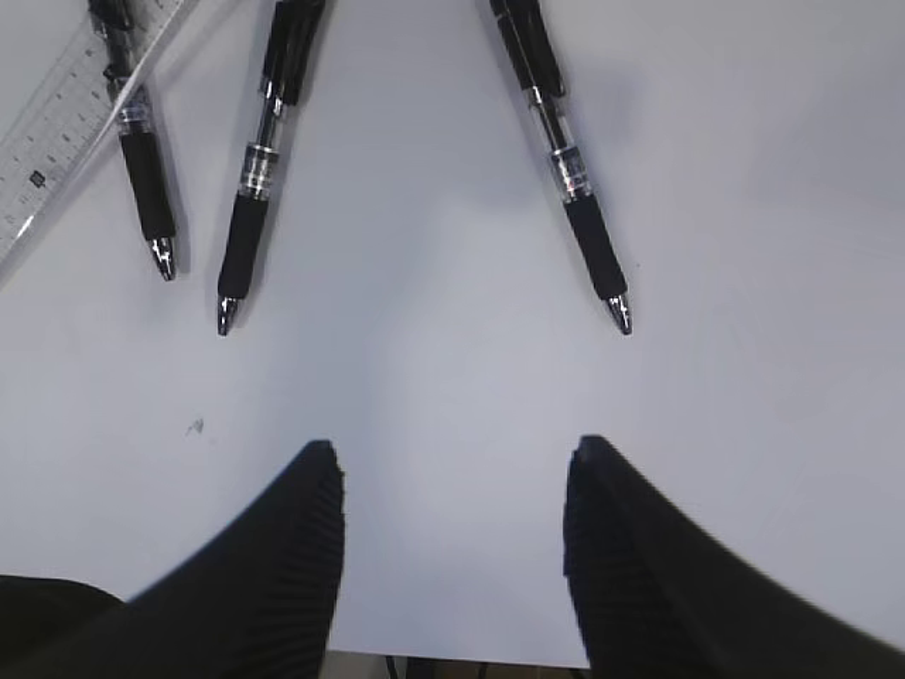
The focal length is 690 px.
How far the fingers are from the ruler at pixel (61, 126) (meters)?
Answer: 0.216
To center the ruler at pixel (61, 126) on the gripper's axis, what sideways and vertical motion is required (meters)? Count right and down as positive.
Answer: (-0.137, -0.030)
